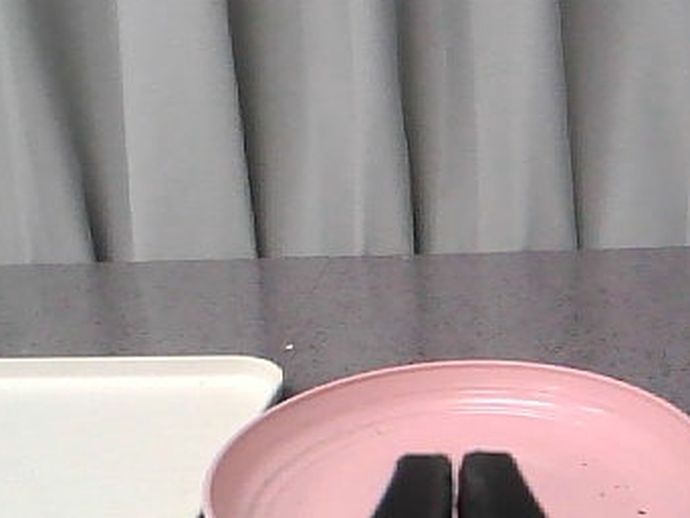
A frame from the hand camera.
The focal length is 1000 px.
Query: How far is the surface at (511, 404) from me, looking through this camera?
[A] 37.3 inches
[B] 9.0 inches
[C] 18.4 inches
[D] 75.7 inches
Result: C
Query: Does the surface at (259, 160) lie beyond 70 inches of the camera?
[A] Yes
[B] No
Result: B
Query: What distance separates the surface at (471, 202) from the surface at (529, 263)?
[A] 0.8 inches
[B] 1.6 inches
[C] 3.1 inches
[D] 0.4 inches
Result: C
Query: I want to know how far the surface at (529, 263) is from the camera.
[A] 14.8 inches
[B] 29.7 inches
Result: B
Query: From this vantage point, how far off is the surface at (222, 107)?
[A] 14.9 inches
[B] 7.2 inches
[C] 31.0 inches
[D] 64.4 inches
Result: C
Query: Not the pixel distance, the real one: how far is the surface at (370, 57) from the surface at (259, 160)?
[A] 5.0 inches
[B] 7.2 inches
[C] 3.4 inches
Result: A
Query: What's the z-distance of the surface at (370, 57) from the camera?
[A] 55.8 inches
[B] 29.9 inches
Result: B
